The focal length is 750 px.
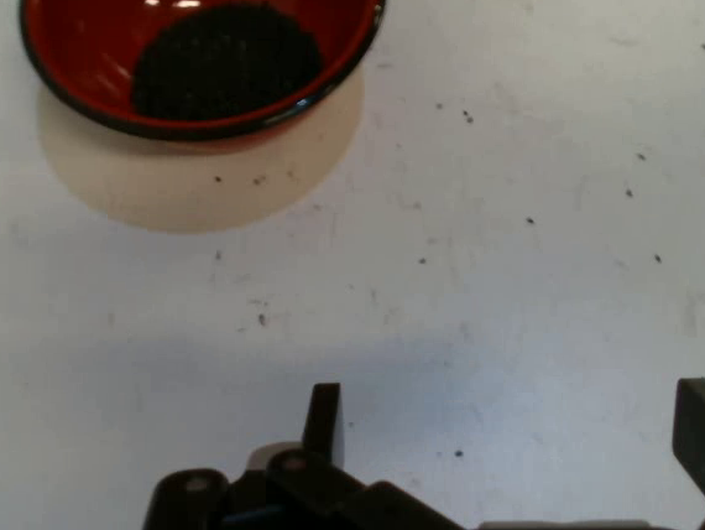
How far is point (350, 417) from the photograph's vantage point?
0.991ft

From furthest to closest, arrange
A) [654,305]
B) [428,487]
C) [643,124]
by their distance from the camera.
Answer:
1. [643,124]
2. [654,305]
3. [428,487]

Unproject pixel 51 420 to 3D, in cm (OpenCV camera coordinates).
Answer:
(-12.2, 6.3, 30.8)

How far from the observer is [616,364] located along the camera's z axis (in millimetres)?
306

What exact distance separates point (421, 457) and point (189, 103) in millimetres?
192

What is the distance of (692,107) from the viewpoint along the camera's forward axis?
354mm

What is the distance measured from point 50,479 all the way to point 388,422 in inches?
5.33

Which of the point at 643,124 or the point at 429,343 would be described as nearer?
the point at 429,343

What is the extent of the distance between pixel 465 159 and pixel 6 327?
0.22 metres

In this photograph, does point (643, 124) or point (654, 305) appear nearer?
point (654, 305)

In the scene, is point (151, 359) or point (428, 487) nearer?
point (428, 487)

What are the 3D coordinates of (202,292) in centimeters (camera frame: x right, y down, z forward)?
(-6.5, 1.2, 32.7)

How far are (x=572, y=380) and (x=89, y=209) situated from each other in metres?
0.23

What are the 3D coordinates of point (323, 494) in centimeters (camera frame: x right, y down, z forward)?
(-0.5, 3.7, 12.2)

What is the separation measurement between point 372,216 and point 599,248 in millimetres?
101

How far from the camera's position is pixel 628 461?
29.0 centimetres

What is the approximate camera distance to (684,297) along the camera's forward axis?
31.6 cm

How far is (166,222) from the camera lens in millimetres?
343

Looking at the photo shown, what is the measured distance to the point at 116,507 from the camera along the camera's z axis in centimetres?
29.3

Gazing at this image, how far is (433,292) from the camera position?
1.057ft

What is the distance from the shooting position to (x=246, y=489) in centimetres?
13.0

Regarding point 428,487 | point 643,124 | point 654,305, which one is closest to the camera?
point 428,487

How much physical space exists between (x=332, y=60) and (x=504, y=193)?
0.10 meters
